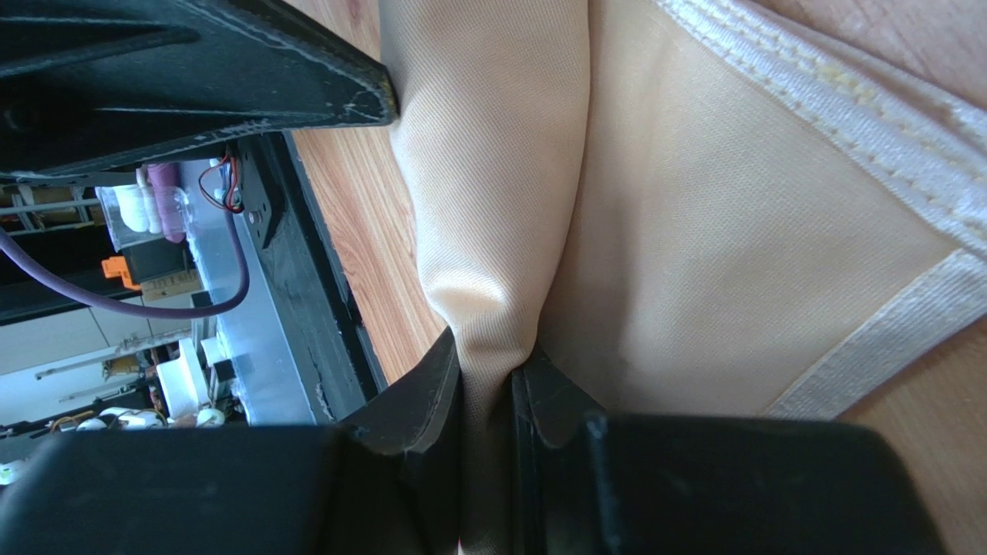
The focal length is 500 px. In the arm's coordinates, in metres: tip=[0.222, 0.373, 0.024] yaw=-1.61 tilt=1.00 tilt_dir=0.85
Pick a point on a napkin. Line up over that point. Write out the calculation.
Napkin: pixel (719, 232)
Going straight down, the gripper lands at: (513, 322)
Error right in the picture ≈ 0.062 m
Error up in the picture ≈ 0.040 m
Picture right, in the arm's axes = (cos(yaw), sin(yaw)) = (cos(-1.61), sin(-1.61)) = (-0.039, -0.999)
Picture up, in the arm's axes = (-sin(yaw), cos(yaw)) = (0.999, -0.039)
Move = error right * picture right + error up * picture up = 0.062 * (-0.039, -0.999) + 0.040 * (0.999, -0.039) = (0.038, -0.063) m
New position = tip + move = (0.222, 0.373) + (0.038, -0.063) = (0.260, 0.310) m
Distance to move = sqrt(0.038^2 + (-0.063)^2) = 0.074 m
Already lined up (within 0.02 m)? 0.074 >= 0.02, so no
